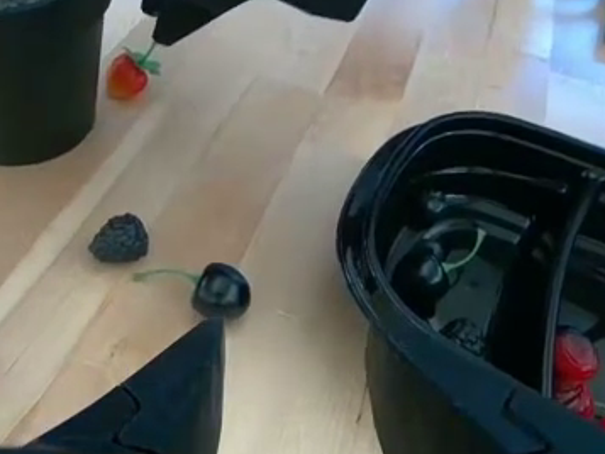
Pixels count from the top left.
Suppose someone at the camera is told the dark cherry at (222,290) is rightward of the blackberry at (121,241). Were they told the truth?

Yes

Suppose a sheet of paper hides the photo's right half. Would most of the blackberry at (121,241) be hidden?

No

